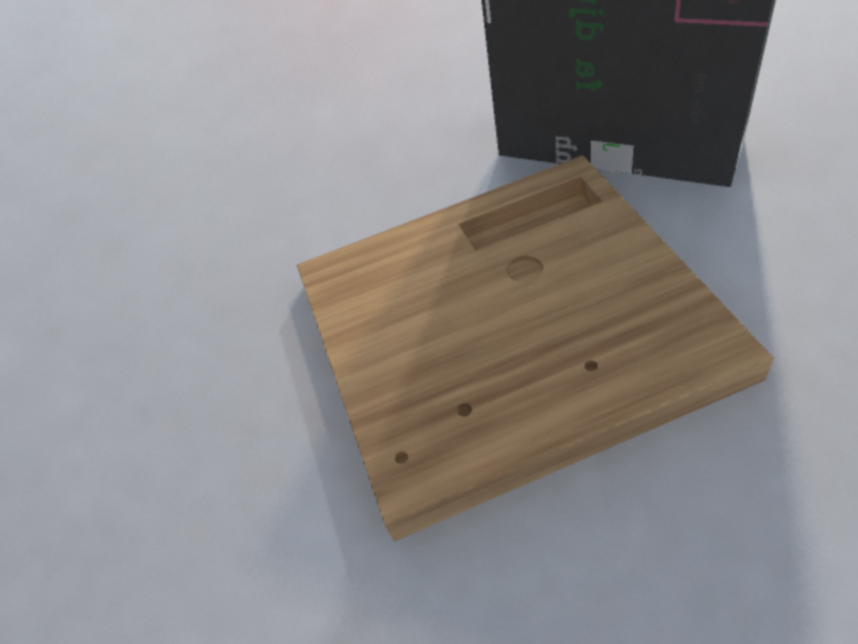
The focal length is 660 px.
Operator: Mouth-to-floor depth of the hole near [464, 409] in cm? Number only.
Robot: 0.6
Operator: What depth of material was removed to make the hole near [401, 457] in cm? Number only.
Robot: 0.5
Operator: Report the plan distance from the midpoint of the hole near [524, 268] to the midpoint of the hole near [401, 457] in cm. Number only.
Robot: 12.4
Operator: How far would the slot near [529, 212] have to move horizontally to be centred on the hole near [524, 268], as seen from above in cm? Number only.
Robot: 4.4
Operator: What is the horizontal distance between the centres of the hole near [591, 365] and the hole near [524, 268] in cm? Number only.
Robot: 7.1
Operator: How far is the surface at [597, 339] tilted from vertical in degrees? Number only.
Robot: 90
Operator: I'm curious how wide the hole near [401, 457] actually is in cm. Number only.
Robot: 0.6
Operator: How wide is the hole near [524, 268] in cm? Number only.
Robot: 2.0
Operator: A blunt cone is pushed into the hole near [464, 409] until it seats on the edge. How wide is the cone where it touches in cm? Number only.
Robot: 0.7
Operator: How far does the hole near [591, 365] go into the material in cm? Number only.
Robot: 0.5
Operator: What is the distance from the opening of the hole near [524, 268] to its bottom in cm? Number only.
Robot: 0.4
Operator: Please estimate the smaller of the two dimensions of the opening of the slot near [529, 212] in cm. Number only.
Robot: 2.6
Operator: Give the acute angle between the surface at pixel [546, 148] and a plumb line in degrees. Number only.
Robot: 0
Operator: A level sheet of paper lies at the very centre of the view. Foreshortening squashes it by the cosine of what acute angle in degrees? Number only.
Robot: 41
